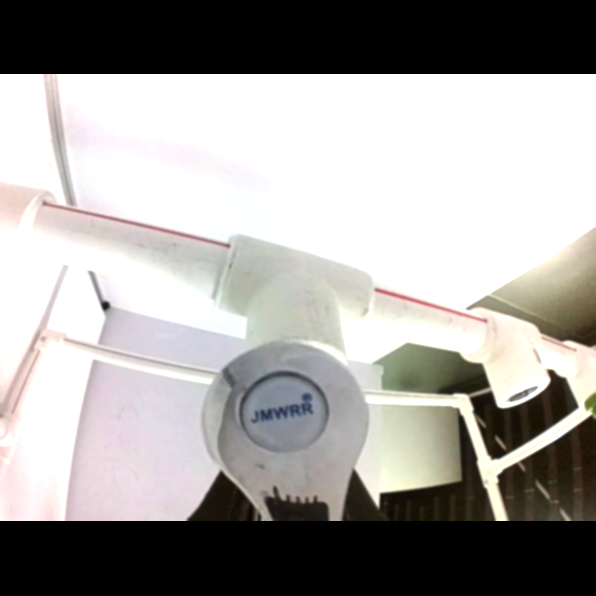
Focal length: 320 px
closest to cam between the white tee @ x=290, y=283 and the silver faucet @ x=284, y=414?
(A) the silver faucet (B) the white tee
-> (A) the silver faucet
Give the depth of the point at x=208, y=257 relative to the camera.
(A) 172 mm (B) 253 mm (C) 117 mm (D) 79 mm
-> (C) 117 mm
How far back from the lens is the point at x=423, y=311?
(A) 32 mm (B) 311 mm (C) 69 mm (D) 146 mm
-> (D) 146 mm
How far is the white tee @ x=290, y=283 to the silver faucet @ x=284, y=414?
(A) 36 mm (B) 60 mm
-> (B) 60 mm
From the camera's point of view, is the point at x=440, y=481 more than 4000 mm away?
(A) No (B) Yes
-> (A) No
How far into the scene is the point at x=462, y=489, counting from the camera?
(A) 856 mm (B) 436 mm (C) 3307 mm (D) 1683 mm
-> (D) 1683 mm
